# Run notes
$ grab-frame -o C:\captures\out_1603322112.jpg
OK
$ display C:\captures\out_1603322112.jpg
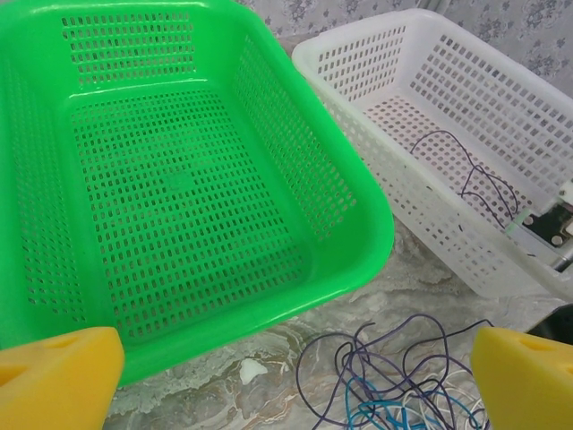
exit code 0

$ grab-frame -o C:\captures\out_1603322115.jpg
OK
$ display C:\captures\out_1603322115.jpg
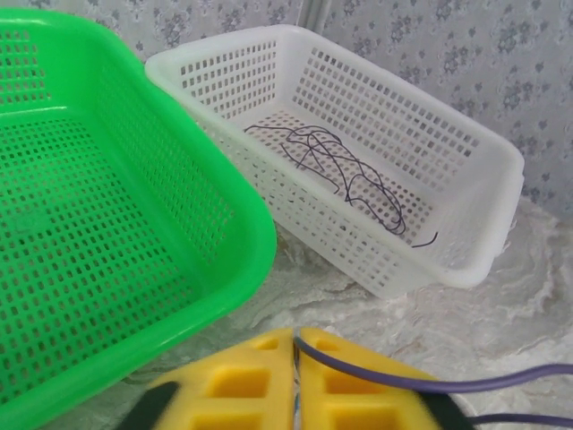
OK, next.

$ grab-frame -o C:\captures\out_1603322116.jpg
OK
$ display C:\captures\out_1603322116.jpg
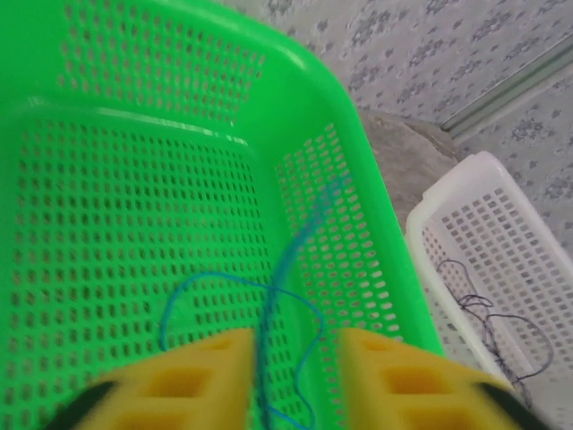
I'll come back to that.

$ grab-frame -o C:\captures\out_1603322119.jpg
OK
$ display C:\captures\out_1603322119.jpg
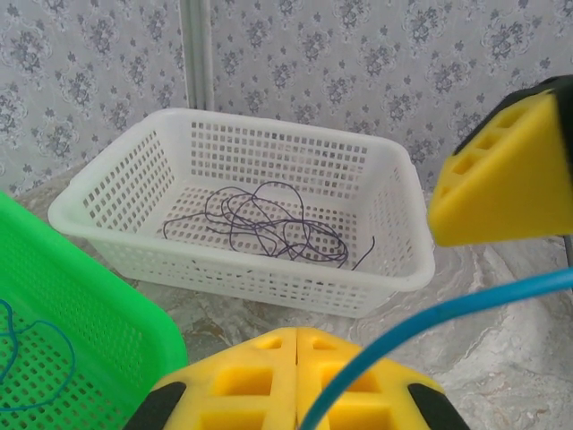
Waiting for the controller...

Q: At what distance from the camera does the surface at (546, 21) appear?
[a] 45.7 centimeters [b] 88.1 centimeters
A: a
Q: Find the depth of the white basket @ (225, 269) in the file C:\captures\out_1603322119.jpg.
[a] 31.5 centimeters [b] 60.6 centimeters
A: a
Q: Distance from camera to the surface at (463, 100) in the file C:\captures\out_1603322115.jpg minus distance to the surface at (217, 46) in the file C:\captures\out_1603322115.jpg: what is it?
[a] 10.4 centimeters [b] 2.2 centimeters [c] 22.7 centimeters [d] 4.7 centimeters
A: c
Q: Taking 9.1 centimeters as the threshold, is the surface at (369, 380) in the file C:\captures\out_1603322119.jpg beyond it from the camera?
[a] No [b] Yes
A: a
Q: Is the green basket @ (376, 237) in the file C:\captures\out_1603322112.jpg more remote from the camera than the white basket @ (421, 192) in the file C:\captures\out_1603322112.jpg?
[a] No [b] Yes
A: a
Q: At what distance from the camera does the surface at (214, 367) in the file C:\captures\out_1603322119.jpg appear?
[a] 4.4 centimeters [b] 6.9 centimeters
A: b
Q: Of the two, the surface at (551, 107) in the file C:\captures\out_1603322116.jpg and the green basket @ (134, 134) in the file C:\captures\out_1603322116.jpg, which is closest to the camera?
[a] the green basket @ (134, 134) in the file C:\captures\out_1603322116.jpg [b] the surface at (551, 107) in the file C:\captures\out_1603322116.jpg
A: a
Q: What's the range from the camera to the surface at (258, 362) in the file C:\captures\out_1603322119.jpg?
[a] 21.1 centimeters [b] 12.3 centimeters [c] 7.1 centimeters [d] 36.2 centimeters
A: c
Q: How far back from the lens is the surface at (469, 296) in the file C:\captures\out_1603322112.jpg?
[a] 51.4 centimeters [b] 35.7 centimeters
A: b
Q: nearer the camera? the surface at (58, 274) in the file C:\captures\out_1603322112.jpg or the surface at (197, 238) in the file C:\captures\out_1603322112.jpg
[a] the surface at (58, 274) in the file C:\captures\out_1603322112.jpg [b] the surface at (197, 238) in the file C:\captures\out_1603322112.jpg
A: a
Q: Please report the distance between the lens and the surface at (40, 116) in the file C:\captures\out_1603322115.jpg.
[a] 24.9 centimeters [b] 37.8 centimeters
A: b
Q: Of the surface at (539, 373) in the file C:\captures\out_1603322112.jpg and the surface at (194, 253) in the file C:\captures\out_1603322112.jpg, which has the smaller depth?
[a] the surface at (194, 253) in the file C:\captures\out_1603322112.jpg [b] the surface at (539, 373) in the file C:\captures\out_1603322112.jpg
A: b
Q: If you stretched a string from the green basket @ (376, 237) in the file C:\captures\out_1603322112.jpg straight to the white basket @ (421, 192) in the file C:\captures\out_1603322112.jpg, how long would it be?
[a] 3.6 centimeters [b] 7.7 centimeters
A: b
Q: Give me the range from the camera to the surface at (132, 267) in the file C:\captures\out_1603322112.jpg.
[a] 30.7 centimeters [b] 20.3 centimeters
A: a
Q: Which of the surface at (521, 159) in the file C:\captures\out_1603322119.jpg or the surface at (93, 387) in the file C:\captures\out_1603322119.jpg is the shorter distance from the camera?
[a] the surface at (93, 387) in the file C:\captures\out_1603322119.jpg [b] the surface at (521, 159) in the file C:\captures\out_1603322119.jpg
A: b
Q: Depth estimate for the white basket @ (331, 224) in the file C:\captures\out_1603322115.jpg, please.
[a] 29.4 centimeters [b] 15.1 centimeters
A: a
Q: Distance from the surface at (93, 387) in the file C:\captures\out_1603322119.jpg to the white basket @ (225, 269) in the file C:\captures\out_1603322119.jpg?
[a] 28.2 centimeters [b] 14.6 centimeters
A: b
